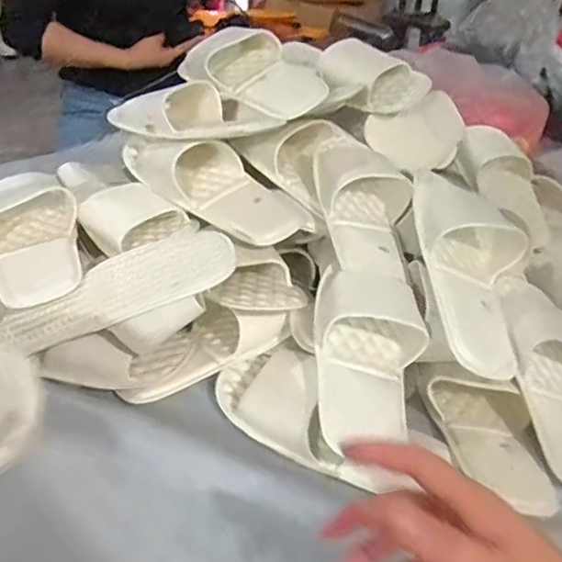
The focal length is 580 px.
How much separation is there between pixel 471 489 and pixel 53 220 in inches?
20.50

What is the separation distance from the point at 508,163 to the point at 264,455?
60.1 cm

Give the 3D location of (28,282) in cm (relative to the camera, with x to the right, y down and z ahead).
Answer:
(-24.2, 0.1, 55.4)

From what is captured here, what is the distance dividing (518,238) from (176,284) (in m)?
0.36

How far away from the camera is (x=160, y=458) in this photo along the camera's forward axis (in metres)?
0.49

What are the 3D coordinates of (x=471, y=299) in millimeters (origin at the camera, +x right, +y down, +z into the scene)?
(189, 19, 573)

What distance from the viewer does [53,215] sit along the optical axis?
2.167ft

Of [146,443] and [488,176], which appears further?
[488,176]

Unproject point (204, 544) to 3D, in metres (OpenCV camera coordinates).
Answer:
(-0.058, 0.201, 0.441)

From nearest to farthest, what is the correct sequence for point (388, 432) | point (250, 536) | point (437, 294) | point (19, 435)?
point (19, 435) < point (250, 536) < point (388, 432) < point (437, 294)

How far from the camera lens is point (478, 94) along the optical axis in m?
0.99

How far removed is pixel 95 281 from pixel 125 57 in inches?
31.64

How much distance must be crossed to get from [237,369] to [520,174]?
1.816 ft

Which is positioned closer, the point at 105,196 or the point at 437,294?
the point at 437,294

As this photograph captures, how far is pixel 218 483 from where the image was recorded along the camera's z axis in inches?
18.70

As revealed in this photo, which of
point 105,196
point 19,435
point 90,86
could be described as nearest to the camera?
point 19,435

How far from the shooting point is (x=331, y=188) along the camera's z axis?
632mm

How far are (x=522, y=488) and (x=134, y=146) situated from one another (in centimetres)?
54.3

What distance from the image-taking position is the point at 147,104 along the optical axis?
0.62 meters

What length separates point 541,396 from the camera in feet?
1.78

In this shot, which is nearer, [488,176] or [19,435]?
[19,435]

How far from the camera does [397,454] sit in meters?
0.34

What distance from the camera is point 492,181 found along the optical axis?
870 millimetres
